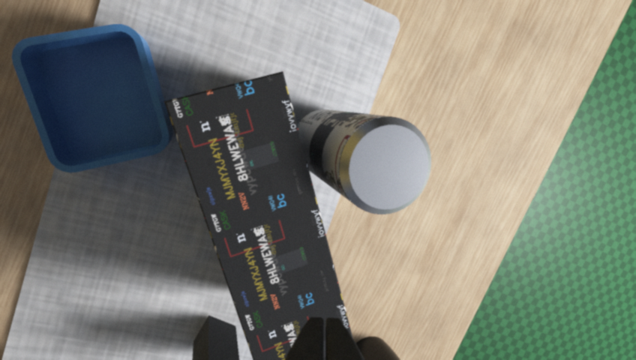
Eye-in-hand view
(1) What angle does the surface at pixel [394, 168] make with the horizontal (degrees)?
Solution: Approximately 0 degrees
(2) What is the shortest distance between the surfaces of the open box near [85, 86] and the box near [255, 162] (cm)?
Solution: Approximately 1.2 centimeters
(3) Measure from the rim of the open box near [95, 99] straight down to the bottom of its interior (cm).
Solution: Approximately 2.7 centimeters
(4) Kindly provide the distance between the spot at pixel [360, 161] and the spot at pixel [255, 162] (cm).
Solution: Approximately 5.4 centimeters
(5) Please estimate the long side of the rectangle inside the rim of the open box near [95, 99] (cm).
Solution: Approximately 7.7 centimeters
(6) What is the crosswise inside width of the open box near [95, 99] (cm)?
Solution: Approximately 6.8 centimeters
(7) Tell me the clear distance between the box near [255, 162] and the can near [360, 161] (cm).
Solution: Approximately 1.3 centimeters
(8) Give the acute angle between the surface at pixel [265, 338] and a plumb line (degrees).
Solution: Approximately 90 degrees
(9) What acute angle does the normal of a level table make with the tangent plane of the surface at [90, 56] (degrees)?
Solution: Approximately 90 degrees
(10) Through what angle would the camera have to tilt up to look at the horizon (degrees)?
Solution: Approximately 71 degrees
